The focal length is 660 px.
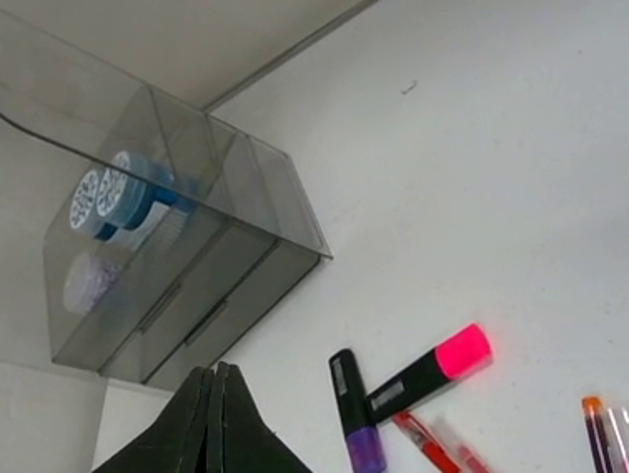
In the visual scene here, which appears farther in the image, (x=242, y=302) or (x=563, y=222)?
(x=242, y=302)

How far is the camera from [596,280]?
0.410 m

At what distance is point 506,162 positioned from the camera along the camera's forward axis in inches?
19.41

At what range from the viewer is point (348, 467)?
49.9 cm

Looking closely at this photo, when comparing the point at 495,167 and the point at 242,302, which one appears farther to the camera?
the point at 242,302

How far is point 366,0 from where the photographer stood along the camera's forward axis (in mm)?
703

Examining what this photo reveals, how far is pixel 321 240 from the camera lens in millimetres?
610

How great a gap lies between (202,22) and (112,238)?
0.299 m

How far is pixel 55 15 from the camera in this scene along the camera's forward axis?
76.8 cm

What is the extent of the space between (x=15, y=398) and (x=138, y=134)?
44.8 centimetres

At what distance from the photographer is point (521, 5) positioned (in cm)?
53.6

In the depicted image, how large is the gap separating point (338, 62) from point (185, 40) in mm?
211

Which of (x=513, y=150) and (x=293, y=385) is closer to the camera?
(x=513, y=150)

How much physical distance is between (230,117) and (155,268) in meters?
0.340

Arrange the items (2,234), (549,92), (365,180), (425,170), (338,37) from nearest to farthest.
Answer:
(549,92)
(425,170)
(365,180)
(338,37)
(2,234)

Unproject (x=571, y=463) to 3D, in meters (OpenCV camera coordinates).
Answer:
(0.146, 0.129, 0.380)

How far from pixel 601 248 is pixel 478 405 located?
0.404 ft

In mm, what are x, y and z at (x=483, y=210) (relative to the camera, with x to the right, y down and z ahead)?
(120, -18, 493)

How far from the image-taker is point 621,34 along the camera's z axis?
46.0cm

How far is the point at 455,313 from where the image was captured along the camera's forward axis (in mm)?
478

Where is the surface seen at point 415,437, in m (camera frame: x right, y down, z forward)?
(0.070, 0.139, 0.456)

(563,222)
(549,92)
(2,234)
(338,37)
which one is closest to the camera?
(563,222)

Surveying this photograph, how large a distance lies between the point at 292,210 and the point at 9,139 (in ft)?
1.045
